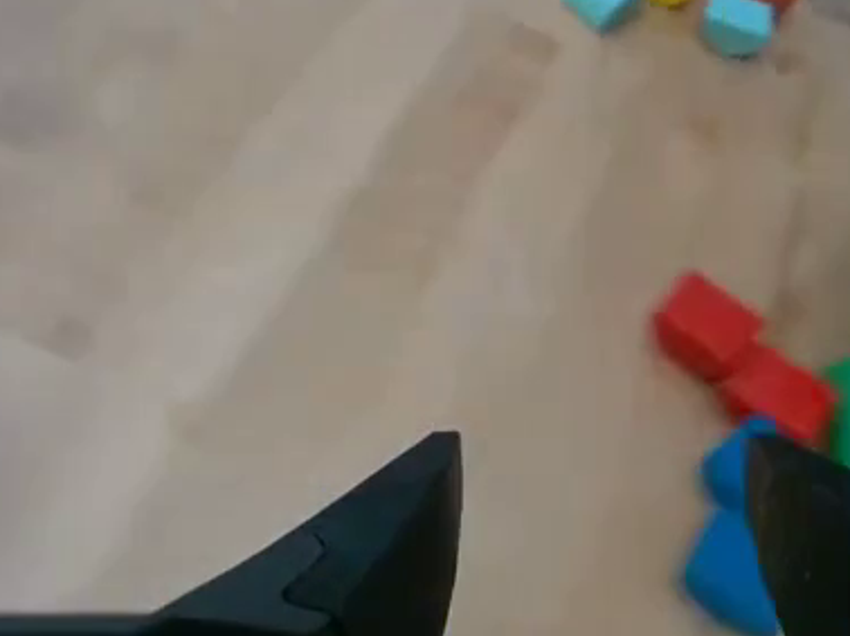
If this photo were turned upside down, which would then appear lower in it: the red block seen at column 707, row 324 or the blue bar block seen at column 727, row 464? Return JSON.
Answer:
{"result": "the red block"}
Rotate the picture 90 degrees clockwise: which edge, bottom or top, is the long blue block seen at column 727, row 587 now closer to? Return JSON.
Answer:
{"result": "bottom"}
